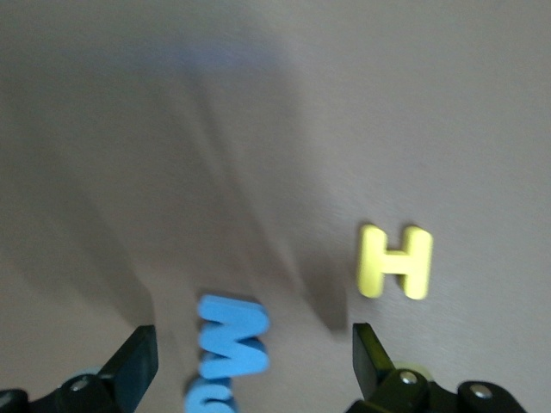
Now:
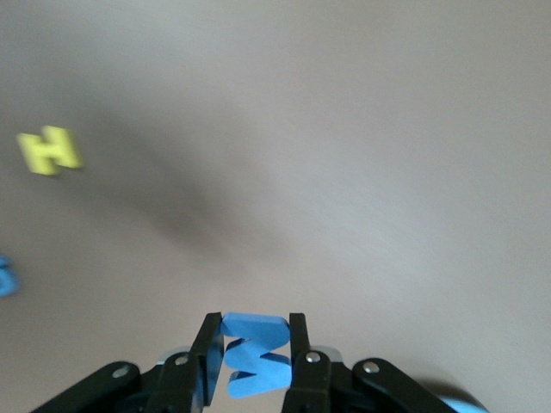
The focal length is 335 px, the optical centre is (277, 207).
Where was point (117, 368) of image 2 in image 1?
on the gripper
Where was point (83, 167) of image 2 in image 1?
[430, 307]
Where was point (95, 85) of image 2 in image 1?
[509, 190]
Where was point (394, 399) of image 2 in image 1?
on the gripper
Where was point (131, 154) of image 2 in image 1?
[511, 312]
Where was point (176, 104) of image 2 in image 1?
out of view
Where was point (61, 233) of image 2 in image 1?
[346, 391]
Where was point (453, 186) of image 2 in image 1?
out of view
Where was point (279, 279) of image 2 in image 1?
out of view
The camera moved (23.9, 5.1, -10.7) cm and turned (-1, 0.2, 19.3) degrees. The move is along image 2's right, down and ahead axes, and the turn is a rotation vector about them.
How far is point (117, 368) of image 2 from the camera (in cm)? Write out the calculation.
In image 1: it moves with the camera, so can't triangulate
Depth ≈ 10.8 cm
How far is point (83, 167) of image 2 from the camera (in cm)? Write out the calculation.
In image 1: (430, 307)
Lens distortion: small
With the camera's turn undone = (430, 307) rotated by (1, -0.2, -19.3) degrees = (451, 245)
Disparity in x = 451 - 83 = 368 px
Pixels from centre = 451 - 277 = 174 px
Depth = (focal length × move right - pixels from centre × move ahead) / disparity = (335 × 23.9 - 174 × (-10.7)) / 368 = (8006.5 - (-1861.8)) / 368 = 9868.3 / 368 = 26.8 cm
